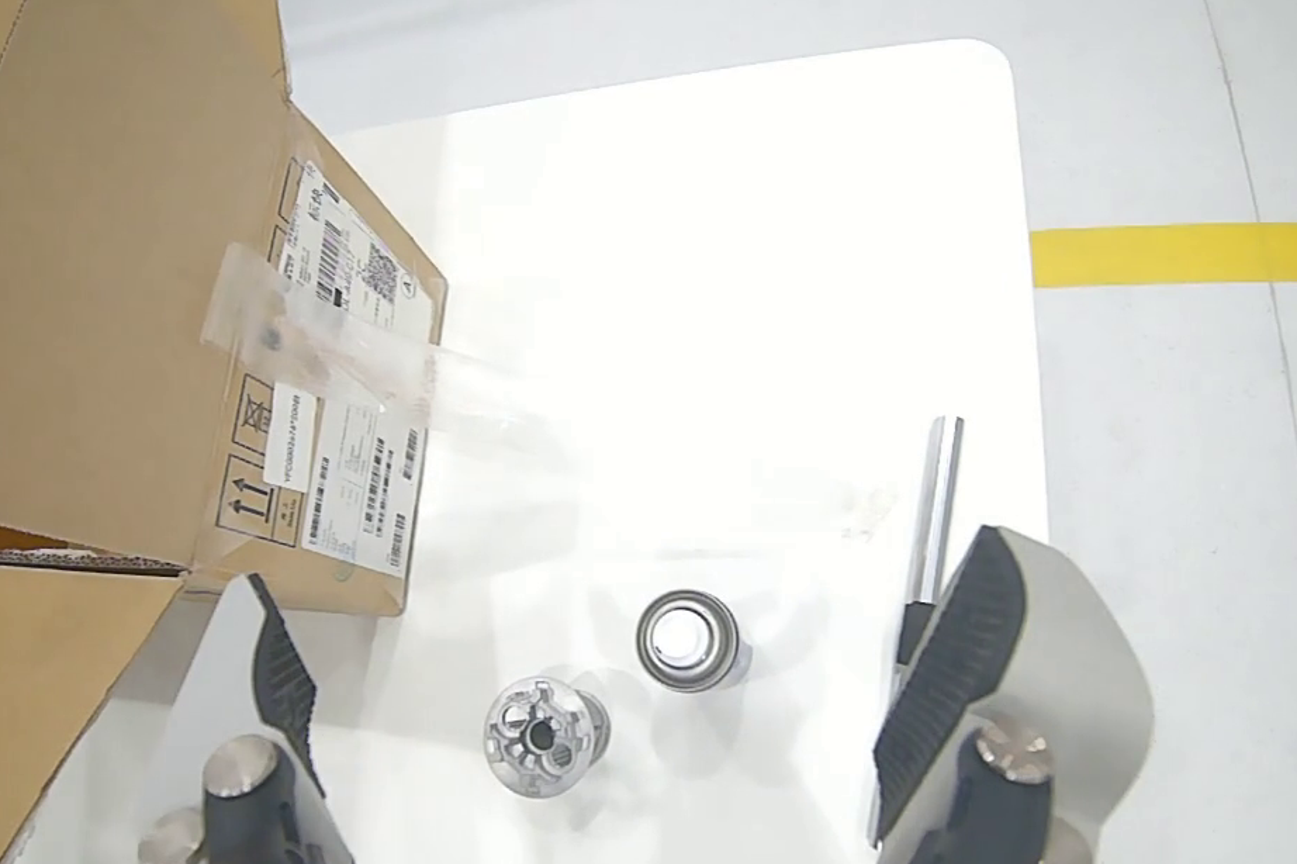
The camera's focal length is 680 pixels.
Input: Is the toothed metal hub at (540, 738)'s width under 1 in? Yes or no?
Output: No.
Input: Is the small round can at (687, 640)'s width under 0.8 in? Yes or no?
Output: No.
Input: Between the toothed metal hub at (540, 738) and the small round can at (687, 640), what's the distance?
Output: About 10.4 cm.
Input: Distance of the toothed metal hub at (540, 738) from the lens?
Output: About 33.1 cm.
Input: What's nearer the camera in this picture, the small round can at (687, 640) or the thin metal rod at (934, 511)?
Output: The small round can.
